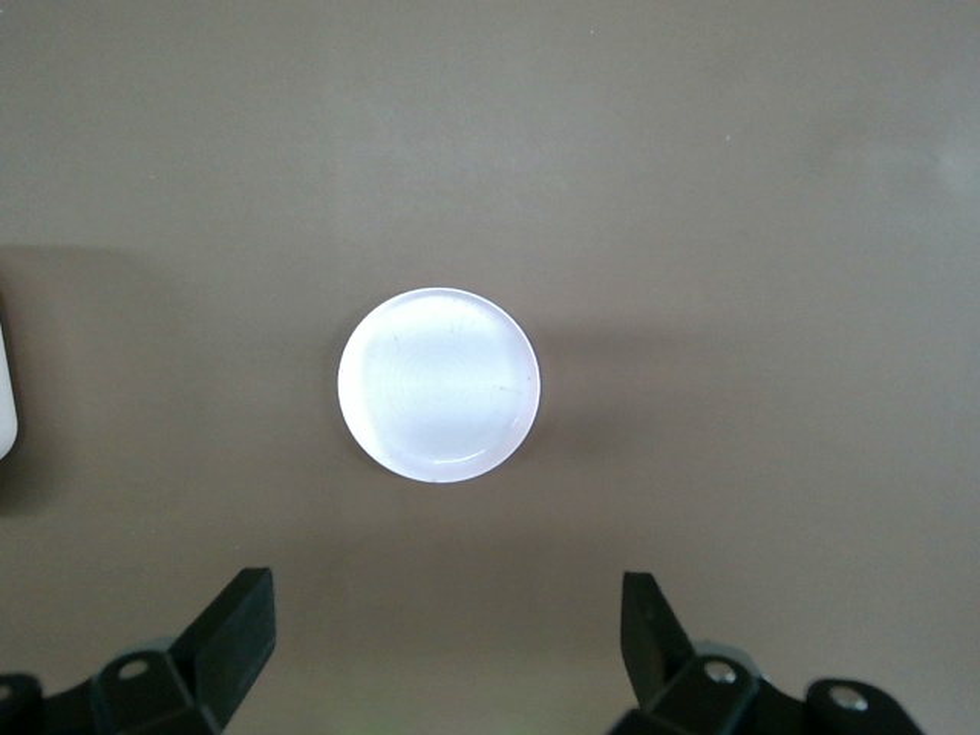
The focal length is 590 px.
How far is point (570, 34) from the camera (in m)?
0.500
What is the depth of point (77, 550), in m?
0.588
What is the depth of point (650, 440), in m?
0.581
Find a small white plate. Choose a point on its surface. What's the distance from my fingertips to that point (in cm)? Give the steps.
Where the fingertips would meet: pixel (454, 585), depth ≈ 16.4 cm
Small white plate: pixel (437, 378), depth ≈ 55.9 cm
Ahead = object depth - fingertip depth = 55.9 - 16.4 = 39.5 cm
Right of the fingertips ≈ -4.2 cm
Down from the fingertips ≈ -5.1 cm
Total distance = √(ahead² + right² + down²) = √(39.5² + (-4.2)² + (-5.1)²) = 40.0 cm
